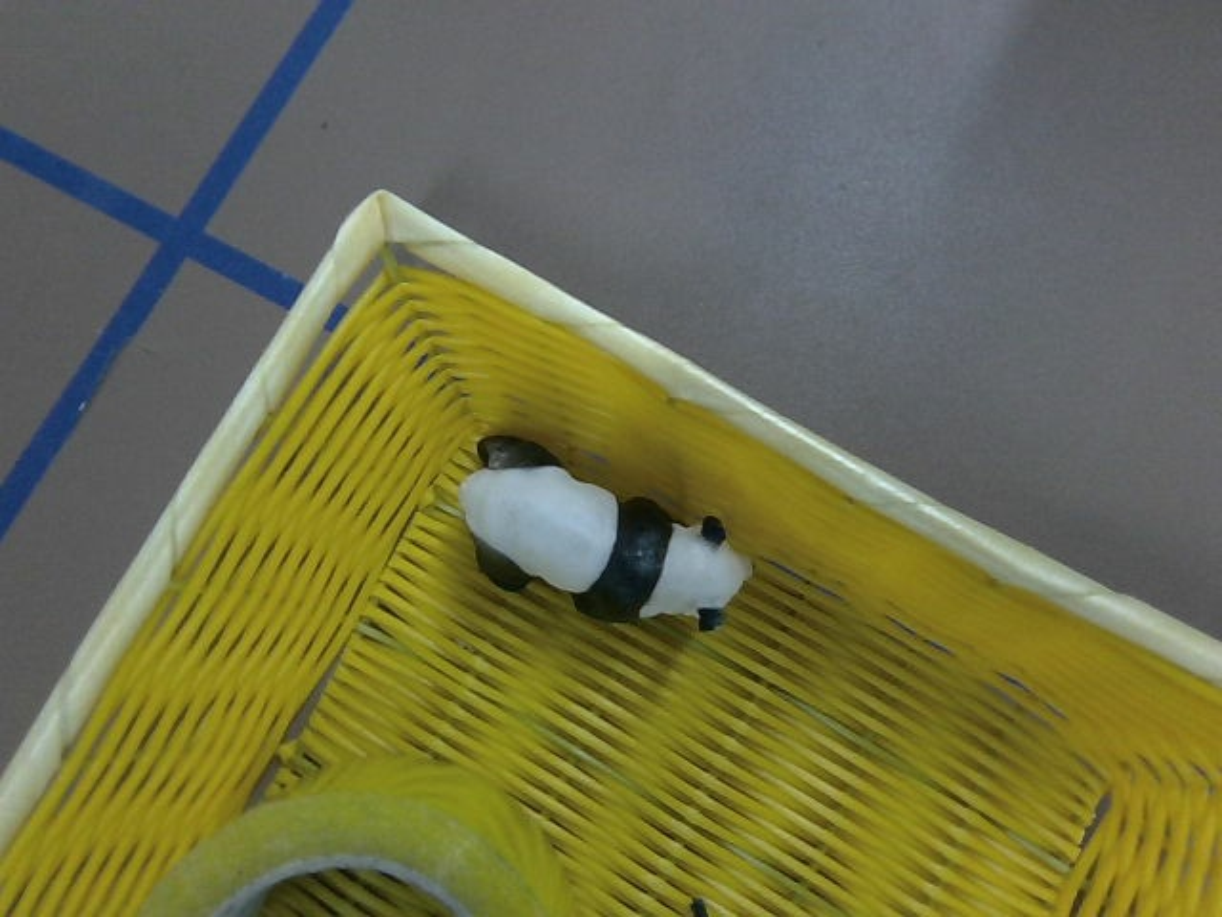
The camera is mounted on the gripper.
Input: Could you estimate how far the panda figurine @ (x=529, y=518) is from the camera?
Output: 23.1 cm
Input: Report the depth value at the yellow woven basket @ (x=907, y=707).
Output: 25.9 cm
